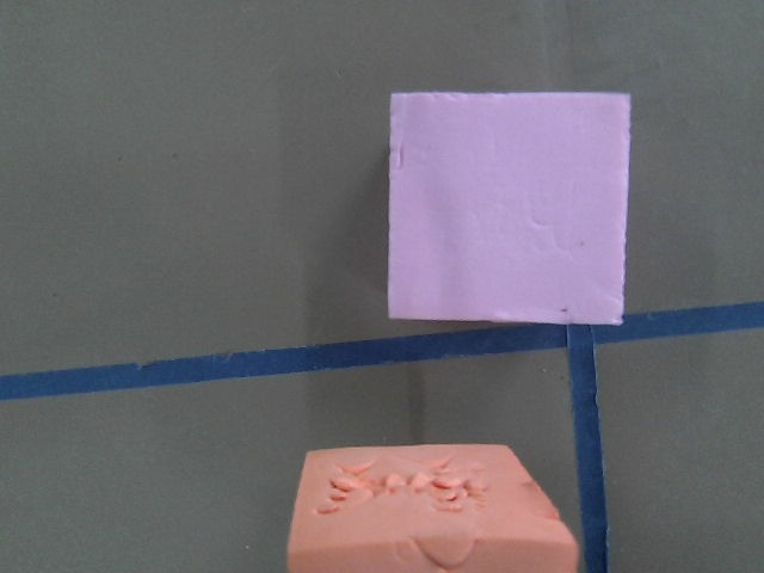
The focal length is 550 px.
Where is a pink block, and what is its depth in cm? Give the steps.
Pixel: (510, 182)
Endpoints: (391, 204), (626, 209)
Apparent size = sqrt((626 - 391)^2 + (209 - 204)^2) = 235 px
True size ≈ 6.1 cm
Depth = focal length * true size / apparent size = 550 * 6.1 / 235 = 14.3 cm
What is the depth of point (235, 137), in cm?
20.4
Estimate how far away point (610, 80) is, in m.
0.198
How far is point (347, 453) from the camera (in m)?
0.148
